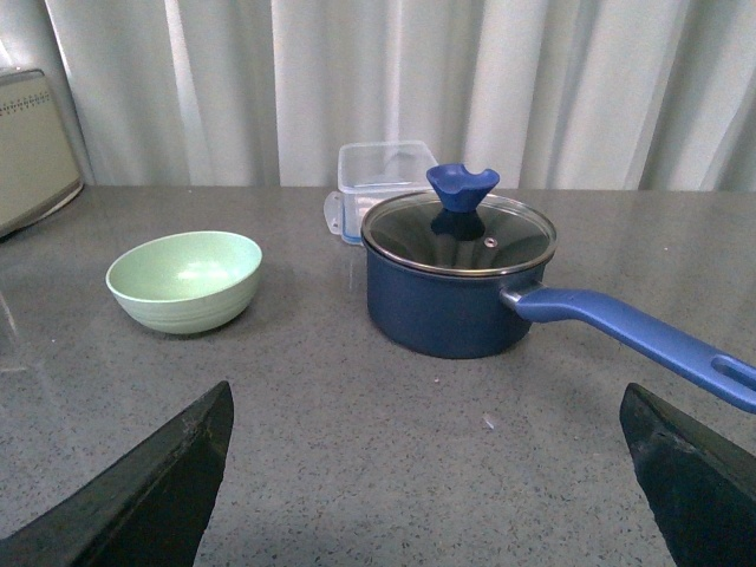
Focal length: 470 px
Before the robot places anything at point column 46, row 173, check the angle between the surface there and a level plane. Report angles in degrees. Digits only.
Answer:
90
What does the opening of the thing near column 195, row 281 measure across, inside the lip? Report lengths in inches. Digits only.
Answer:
5
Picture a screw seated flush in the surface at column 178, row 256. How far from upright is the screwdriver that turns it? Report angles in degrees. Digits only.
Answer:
71
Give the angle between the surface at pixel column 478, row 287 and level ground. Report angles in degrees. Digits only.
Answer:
84
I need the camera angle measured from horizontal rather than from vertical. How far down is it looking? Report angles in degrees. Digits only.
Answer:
30
